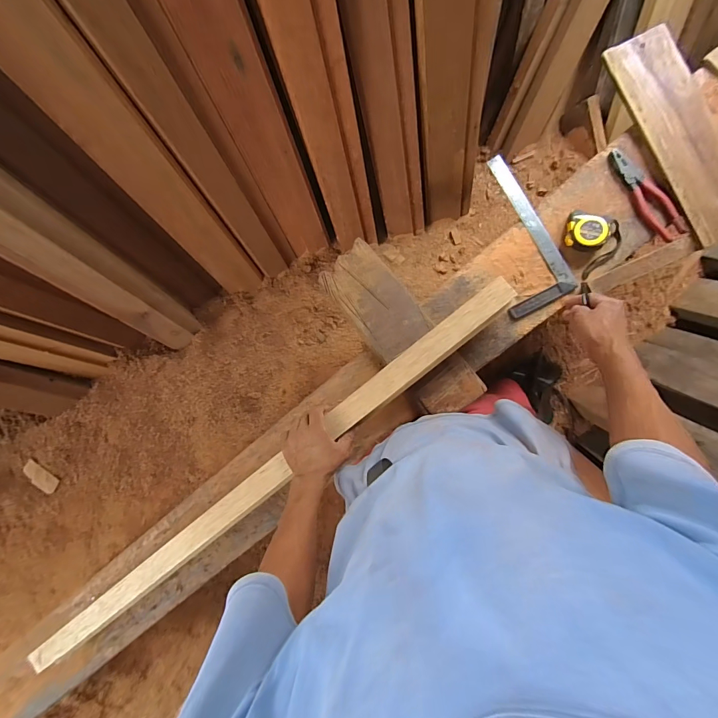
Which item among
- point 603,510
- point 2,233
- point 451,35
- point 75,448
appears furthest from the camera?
point 75,448

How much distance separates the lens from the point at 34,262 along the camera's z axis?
613mm

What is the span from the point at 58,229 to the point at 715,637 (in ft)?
2.879

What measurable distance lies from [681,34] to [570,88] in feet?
0.799

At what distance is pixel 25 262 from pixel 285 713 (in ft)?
2.396

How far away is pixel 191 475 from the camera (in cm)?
95.3

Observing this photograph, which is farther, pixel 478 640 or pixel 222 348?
pixel 222 348

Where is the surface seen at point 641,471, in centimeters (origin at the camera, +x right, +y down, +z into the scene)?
(26.0, 10.3, 34.1)

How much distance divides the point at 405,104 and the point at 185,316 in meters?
0.711

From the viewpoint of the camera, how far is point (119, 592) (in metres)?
0.717

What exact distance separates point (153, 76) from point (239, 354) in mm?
616

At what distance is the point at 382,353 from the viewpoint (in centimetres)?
74.2

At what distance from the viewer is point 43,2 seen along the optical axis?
42.5 cm

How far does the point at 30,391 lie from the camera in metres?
0.918

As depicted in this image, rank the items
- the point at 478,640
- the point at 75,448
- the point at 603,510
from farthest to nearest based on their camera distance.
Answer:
the point at 75,448, the point at 603,510, the point at 478,640

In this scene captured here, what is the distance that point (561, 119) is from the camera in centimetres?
107.4

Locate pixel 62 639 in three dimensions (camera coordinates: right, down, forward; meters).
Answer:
(-0.589, 0.558, 0.738)

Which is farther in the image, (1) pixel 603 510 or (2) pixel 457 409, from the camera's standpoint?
(2) pixel 457 409

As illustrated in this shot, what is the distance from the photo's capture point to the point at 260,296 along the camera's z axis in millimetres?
1041

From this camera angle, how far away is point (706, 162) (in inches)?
25.39

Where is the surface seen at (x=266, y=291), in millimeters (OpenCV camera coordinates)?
(-259, -190, 1043)

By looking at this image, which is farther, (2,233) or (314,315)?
(314,315)

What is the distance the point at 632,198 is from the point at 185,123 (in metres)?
0.785
